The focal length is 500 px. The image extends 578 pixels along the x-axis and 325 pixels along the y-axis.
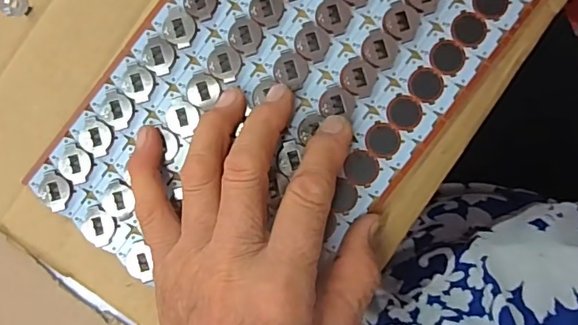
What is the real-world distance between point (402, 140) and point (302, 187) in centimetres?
7.1

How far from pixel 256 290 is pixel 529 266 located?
164 millimetres

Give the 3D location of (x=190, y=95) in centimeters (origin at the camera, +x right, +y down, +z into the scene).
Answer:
(-5.2, -3.5, 25.5)

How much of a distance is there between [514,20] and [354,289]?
0.16 m

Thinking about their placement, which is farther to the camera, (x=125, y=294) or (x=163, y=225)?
(x=125, y=294)

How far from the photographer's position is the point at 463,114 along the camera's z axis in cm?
27.1

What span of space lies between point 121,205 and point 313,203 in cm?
10.4

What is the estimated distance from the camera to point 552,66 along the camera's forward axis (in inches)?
18.59

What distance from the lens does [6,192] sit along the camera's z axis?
0.834 feet

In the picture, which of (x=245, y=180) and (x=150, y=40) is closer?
(x=245, y=180)

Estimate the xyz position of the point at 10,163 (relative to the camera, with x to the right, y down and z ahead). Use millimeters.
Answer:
(-150, 1, 253)

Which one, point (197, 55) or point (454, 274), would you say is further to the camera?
point (454, 274)

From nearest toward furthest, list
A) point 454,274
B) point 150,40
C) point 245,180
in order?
point 245,180, point 150,40, point 454,274

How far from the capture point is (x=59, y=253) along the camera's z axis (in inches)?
10.17

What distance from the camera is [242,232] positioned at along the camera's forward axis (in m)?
0.22

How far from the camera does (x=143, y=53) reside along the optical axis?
0.25 m

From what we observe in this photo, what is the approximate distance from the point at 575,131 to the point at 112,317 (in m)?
0.42

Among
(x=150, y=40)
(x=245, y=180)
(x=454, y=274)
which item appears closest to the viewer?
(x=245, y=180)

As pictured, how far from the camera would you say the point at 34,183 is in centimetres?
25.1

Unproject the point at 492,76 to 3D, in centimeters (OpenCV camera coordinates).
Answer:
(10.4, -4.5, 27.1)

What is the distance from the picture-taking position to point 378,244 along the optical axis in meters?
0.27

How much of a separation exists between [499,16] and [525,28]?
0.050 ft

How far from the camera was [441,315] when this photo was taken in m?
0.29
